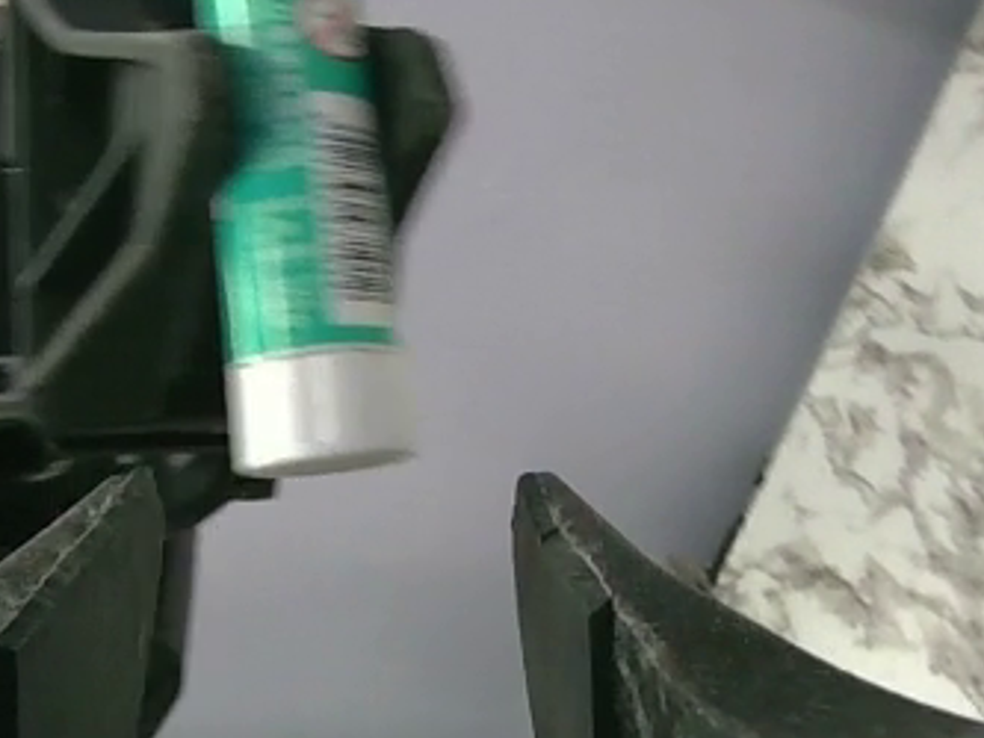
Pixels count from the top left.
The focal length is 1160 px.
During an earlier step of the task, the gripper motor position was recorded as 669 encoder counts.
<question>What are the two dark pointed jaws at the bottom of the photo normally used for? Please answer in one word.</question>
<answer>Grasping</answer>
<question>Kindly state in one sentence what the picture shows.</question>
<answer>The picture shows a green and whitish labelled tube beside black mechanical parts, with a pair of dark gripper jaws in the foreground.</answer>
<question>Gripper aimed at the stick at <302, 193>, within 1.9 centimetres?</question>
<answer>No.</answer>
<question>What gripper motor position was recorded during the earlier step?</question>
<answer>669 encoder counts</answer>
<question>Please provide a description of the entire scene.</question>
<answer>A green cylindrical tube with a whitish end and a barcode on its label appears at the upper left, next to dark mechanical parts. Two dark, scuffed jaws extend from the lower edge in front of a plain greyish-lavender surface. A white area with grey, marble-like patterning is visible on the right.</answer>
